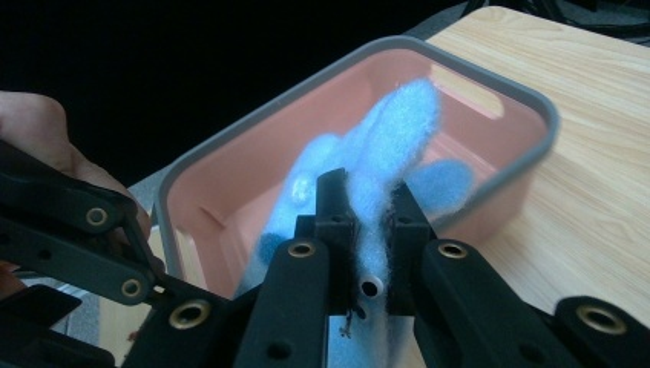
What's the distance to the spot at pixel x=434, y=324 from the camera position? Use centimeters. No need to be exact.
7 cm

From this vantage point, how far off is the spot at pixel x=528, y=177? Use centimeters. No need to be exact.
22 cm

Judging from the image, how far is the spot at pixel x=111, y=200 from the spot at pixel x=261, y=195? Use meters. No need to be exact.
0.26 m

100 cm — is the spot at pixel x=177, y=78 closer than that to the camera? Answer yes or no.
yes

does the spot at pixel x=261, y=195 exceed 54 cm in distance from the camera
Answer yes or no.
no

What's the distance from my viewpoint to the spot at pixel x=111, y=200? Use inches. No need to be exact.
4 in

